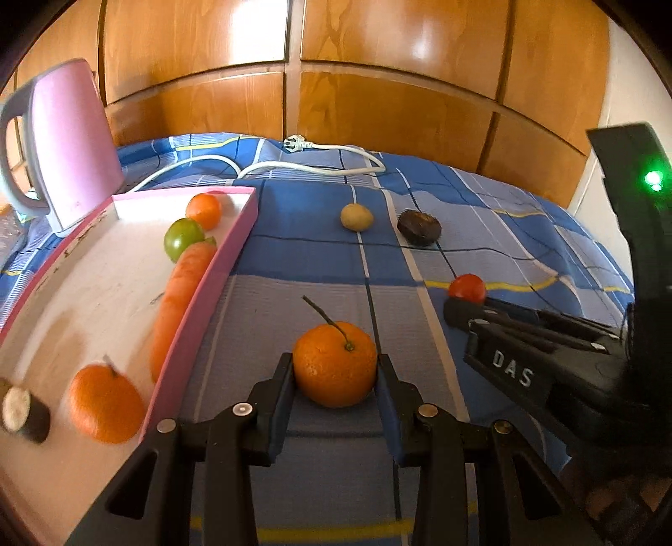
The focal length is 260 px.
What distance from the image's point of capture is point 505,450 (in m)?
0.053

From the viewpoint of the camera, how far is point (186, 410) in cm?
10.2

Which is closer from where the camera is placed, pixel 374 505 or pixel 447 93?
pixel 374 505

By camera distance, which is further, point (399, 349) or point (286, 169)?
point (286, 169)

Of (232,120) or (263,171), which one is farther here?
(232,120)

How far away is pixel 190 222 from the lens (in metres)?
0.161

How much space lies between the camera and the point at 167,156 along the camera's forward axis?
34.0 cm

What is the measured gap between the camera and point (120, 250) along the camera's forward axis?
0.578ft

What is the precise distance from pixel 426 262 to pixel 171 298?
0.189 meters

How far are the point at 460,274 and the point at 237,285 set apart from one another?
17.7 centimetres

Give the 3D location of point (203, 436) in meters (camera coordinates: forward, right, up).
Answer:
(0.066, -0.042, -0.046)

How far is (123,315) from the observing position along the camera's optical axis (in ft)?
0.434

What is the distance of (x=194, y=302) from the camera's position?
0.115 m

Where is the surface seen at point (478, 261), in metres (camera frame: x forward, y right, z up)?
(0.216, 0.137, 0.029)

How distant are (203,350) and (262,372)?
0.037 metres

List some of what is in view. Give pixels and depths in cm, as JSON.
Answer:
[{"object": "checked blue bedspread", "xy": [483, 235], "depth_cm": 25.3}, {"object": "small mandarin", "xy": [203, 210], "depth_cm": 18.6}, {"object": "stemmed mandarin", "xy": [334, 363], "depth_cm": 10.2}, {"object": "carrot", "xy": [178, 294], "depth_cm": 11.8}, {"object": "green fruit", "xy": [183, 237], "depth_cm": 15.6}]

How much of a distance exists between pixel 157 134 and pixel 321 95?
308 mm

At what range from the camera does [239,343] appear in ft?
0.446
